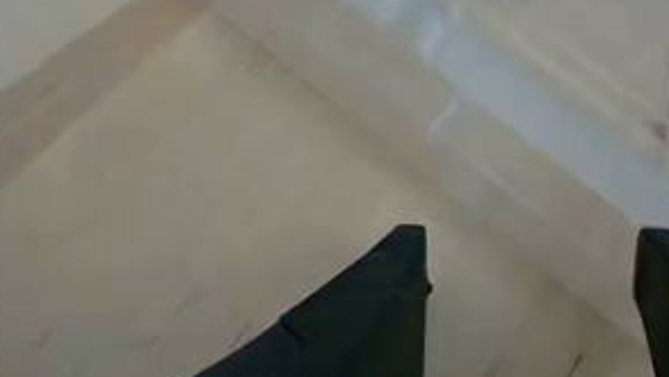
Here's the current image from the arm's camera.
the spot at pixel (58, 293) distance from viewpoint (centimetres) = 11.7
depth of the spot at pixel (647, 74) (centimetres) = 15.9
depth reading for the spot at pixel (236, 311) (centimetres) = 12.0
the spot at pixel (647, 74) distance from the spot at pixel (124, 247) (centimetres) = 11.5
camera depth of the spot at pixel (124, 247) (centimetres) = 12.2
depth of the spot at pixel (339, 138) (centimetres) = 13.7
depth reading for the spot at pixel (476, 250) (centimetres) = 13.1
